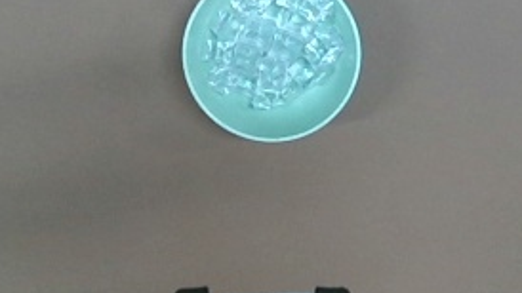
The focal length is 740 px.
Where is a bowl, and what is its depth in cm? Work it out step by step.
Location: (298, 118)
Edge pixels: (183, 54), (361, 54)
Apparent size = 361 - 183 = 178 px
Actual size ~ 13.5 cm
Depth = focal length * actual size / apparent size = 740 * 13.5 / 178 = 56.1 cm
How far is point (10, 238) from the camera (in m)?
0.63
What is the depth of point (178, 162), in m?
0.62
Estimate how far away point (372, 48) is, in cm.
60.8
